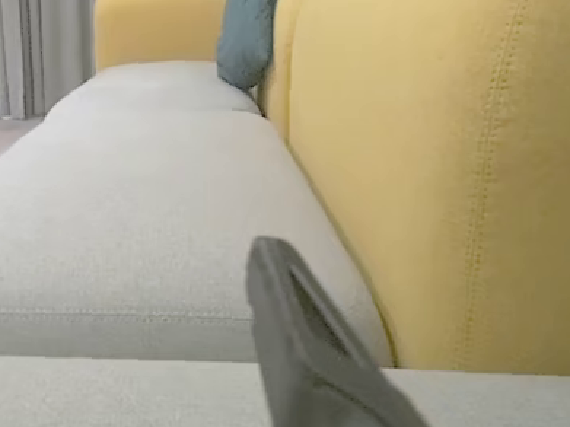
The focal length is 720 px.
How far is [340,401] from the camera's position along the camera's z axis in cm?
8.3

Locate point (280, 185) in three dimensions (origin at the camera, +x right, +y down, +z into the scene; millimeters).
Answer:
(-9, -40, 1076)

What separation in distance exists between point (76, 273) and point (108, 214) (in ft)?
0.457

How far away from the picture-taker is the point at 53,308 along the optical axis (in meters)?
0.658

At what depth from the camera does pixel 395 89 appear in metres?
0.782

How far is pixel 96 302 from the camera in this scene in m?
0.665

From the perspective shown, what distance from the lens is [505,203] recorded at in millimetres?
611

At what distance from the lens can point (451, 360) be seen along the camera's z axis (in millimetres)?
664

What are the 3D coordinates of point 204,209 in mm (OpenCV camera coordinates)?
(-97, -5, 886)

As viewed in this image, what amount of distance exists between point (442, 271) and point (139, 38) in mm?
2434

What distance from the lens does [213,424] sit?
414 mm

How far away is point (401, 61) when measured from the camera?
0.768m

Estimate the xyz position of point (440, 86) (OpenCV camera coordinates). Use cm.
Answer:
(12.5, -10.6, 65.1)

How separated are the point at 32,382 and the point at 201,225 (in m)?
0.398

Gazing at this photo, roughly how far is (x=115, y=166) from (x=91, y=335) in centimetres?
45.1

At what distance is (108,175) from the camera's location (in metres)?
0.999

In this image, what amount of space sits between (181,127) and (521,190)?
0.909 meters
